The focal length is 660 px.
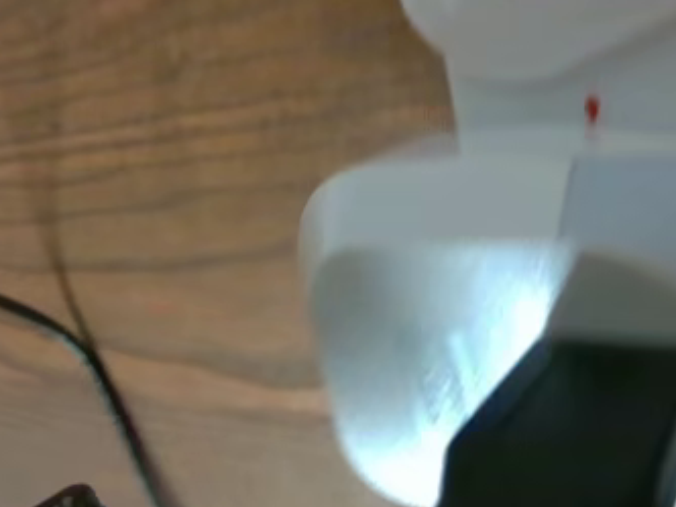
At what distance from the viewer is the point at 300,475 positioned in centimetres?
19.9

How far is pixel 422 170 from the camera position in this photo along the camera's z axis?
0.076 meters

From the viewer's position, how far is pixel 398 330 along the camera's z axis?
78 millimetres

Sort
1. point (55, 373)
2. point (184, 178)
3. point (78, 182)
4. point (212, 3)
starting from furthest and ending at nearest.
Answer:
point (55, 373)
point (78, 182)
point (184, 178)
point (212, 3)

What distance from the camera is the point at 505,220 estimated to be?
6.6cm

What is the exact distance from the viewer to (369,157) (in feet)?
0.473

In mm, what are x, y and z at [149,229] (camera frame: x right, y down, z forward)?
(-52, -7, 192)

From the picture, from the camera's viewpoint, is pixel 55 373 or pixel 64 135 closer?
pixel 64 135

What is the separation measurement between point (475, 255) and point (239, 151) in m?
0.106

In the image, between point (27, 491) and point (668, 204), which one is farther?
point (27, 491)

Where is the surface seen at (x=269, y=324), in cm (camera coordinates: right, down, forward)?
(-1.8, 1.9, 18.1)

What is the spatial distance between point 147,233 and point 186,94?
1.81 inches

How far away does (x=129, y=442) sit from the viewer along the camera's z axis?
0.793 ft

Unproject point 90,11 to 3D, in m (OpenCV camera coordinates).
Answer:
(-0.060, -0.060, 0.172)

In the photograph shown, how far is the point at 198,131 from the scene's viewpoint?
16.8 centimetres

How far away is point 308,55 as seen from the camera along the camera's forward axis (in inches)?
5.62

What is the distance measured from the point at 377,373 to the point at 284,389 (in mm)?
110

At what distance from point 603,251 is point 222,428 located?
6.77 inches

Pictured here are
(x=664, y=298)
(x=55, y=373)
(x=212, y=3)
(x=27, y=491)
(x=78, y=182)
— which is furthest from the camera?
(x=27, y=491)

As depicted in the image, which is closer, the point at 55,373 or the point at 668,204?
the point at 668,204

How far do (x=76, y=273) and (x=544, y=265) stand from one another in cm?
18.7

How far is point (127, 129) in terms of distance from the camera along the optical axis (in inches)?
7.14

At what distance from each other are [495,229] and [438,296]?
11 mm
